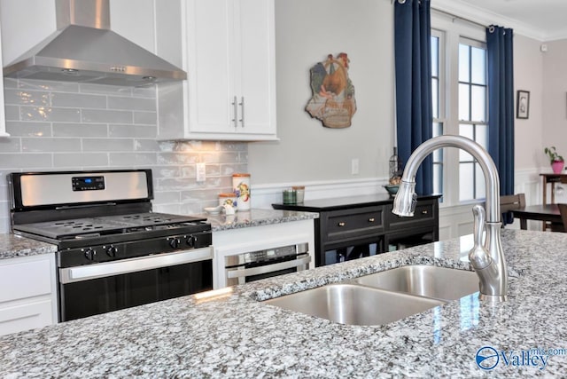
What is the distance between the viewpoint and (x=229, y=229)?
2.92 m

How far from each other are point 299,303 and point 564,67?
259 inches

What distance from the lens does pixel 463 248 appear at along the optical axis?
80.4 inches

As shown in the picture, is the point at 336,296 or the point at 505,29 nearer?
the point at 336,296

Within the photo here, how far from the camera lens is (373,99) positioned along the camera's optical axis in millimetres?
4707

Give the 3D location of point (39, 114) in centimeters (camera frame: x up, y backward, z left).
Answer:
(38, -284, 124)

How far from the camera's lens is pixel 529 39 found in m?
6.78

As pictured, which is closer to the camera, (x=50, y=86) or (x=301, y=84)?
(x=50, y=86)

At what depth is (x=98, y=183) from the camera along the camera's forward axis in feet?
9.96

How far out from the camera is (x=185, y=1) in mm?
3006

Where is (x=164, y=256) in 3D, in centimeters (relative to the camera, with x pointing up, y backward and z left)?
(-31, -258, 55)

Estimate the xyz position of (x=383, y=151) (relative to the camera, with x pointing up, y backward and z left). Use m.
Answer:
(0.33, -4.83, -0.86)

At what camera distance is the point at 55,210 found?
2887 mm

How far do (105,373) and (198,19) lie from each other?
2472 mm

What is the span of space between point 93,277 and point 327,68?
2584 mm

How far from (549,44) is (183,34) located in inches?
221

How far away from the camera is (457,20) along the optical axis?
562 cm

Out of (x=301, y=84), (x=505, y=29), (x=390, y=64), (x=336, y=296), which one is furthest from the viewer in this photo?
(x=505, y=29)

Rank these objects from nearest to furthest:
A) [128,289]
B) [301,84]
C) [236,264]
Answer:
[128,289] → [236,264] → [301,84]

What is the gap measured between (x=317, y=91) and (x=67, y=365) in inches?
136

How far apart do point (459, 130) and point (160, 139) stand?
3.59 m

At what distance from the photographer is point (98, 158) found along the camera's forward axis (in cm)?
306

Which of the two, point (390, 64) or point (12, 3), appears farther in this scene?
point (390, 64)
